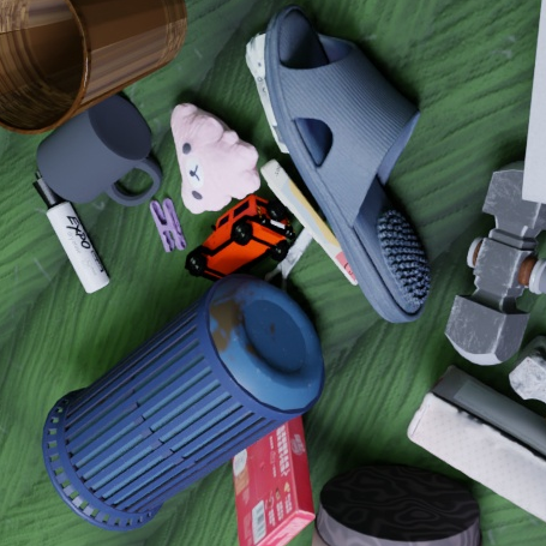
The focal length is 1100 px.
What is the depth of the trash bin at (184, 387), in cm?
95.9
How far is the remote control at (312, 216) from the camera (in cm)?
89.1
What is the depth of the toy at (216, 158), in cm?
92.9
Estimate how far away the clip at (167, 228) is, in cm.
100.0
